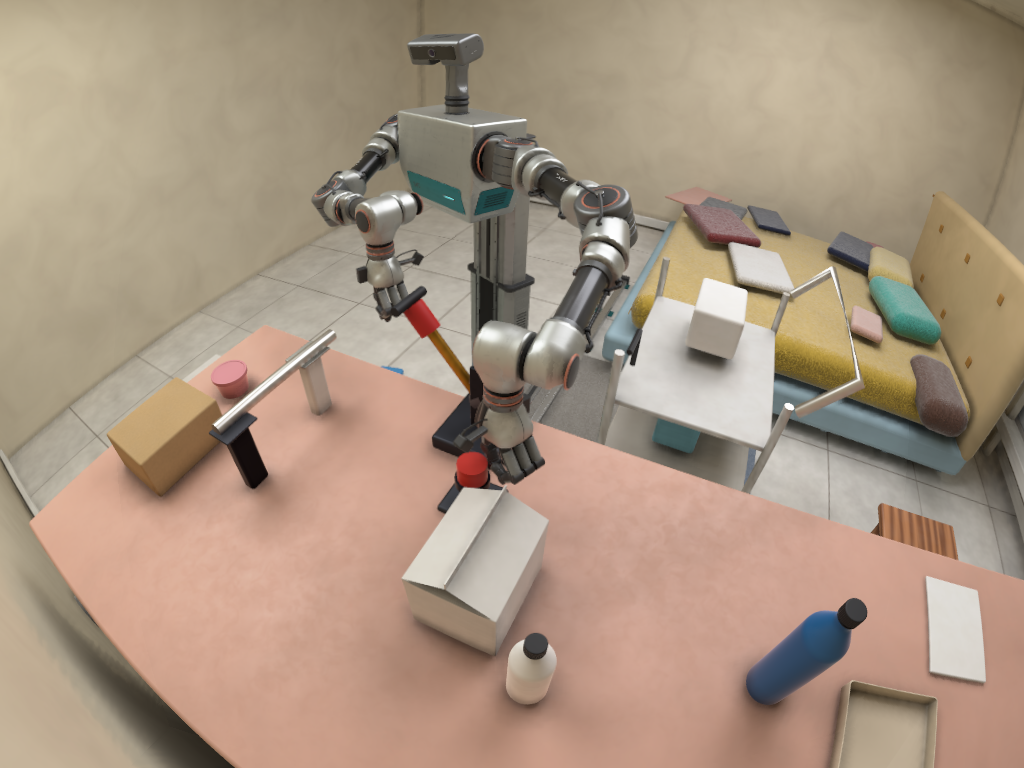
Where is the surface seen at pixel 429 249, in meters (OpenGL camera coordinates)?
(-0.662, 1.079, -3.935)

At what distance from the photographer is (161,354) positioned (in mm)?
2773

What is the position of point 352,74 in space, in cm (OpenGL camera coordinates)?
(-138.5, 268.8, -368.7)

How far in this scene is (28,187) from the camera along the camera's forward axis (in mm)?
1694

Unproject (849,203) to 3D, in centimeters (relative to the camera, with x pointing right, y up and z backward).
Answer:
(288.7, 154.4, -347.8)

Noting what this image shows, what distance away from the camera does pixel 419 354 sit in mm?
2837

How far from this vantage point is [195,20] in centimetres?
219.7

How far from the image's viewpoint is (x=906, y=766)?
0.458 m

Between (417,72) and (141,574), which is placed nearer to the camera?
(141,574)

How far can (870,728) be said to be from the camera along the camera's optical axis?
0.526m

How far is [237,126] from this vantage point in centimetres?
290.2

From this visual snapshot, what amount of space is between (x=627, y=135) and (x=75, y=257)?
434.2 cm

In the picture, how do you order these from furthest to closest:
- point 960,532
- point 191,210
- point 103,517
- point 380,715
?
1. point 191,210
2. point 960,532
3. point 103,517
4. point 380,715

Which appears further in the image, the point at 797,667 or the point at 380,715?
the point at 380,715

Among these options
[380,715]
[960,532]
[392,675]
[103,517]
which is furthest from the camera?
[960,532]

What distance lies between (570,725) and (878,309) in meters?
3.129

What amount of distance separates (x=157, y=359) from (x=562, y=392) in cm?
257.1

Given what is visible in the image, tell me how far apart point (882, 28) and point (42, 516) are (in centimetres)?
527.8

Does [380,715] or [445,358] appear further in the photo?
[445,358]

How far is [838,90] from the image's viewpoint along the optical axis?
299.5 cm

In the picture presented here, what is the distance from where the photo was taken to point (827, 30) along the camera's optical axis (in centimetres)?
274.6

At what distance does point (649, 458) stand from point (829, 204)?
12.149 ft

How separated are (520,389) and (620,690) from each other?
47.0 centimetres
